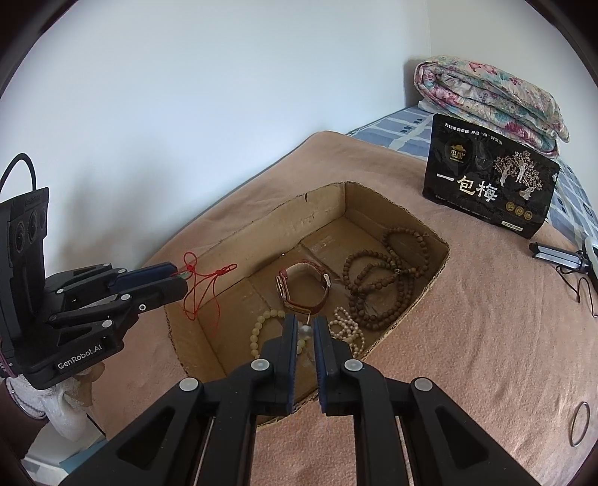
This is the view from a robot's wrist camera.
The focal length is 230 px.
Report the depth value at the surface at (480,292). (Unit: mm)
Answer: 221 mm
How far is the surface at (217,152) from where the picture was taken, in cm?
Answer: 36.1 cm
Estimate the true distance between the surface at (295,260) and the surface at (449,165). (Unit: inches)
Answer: 10.9 in
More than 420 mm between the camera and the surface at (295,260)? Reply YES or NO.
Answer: NO
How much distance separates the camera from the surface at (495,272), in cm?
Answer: 23.3 cm
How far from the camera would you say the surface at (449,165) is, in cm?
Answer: 27.9 cm
